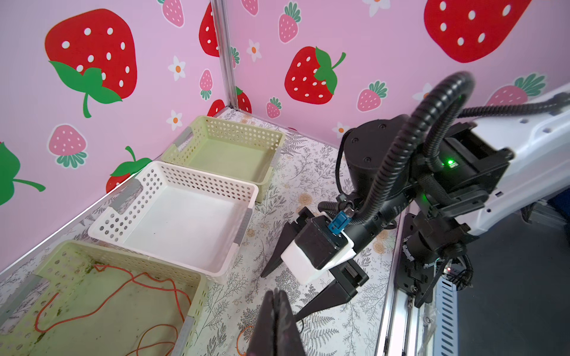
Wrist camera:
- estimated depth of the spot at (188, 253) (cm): 45.2
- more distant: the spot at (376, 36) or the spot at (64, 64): spot at (376, 36)
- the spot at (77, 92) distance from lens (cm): 44.1
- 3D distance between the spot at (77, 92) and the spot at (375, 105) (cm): 75.7
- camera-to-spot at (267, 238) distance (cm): 48.5
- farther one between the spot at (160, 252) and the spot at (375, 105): spot at (375, 105)
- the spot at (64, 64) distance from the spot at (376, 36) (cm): 70.0
